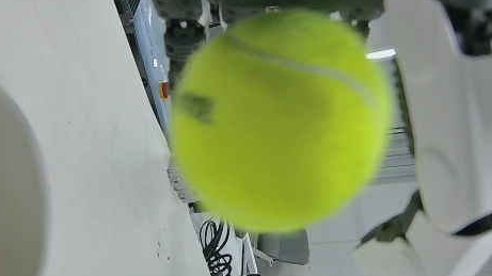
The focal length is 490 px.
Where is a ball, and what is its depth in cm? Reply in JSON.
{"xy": [281, 113], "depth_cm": 9.2}
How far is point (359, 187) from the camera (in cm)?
10.4
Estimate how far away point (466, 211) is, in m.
0.087
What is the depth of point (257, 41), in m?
0.097
